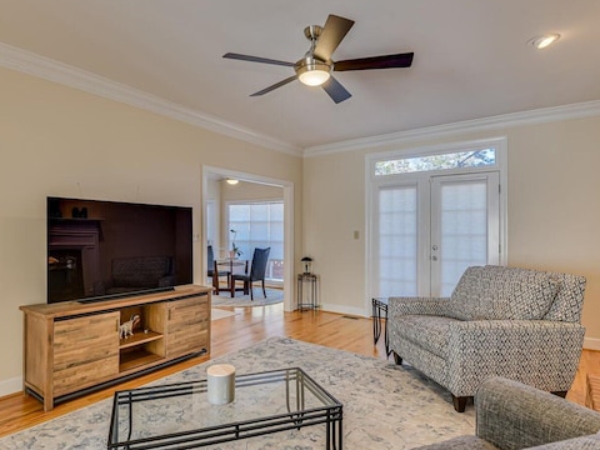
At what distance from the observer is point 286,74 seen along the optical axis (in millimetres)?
3182

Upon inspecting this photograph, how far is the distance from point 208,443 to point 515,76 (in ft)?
12.2

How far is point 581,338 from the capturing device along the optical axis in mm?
2639

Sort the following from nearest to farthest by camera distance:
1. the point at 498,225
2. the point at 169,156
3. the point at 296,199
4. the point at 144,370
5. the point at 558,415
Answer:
the point at 558,415 → the point at 144,370 → the point at 169,156 → the point at 498,225 → the point at 296,199

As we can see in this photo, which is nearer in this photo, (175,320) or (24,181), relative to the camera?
(24,181)

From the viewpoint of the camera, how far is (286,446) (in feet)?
6.72

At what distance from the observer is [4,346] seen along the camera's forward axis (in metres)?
2.50

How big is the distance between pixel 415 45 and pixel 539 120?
8.16 feet

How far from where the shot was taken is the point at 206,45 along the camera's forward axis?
2.61 m

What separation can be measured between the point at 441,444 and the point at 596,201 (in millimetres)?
4032

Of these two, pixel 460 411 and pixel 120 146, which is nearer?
pixel 460 411

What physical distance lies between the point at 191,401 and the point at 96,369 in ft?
4.11

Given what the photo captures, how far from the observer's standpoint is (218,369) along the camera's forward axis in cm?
187

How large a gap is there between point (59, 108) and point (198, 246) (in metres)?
1.98

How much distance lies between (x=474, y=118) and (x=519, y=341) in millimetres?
2942

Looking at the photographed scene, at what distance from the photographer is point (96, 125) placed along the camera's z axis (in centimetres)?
313

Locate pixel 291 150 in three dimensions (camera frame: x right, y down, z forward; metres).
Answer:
(-0.15, -1.18, 5.76)

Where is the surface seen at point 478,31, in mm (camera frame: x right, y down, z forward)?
(1204, -1323, 2624)

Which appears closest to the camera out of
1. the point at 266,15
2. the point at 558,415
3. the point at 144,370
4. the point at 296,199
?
the point at 558,415

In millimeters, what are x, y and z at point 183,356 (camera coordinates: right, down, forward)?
(-1129, 1263, 3343)

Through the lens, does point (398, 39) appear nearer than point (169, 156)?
Yes

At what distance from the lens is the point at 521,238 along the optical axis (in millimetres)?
4487

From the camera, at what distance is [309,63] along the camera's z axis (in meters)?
2.37
